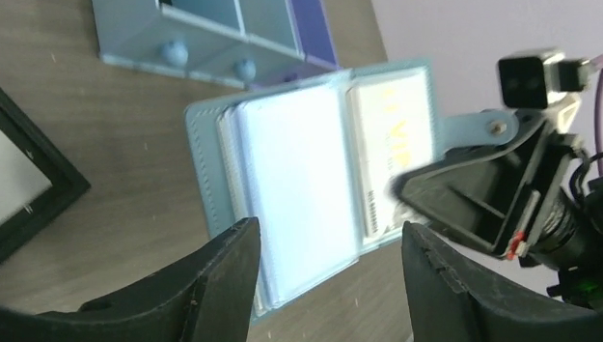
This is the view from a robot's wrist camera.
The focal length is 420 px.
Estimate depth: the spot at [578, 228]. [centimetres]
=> About 29.3 centimetres.
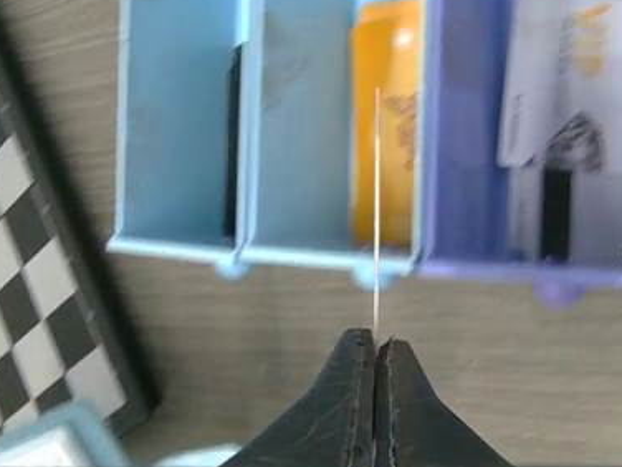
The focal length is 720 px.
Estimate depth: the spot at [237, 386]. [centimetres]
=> About 38.1 centimetres.
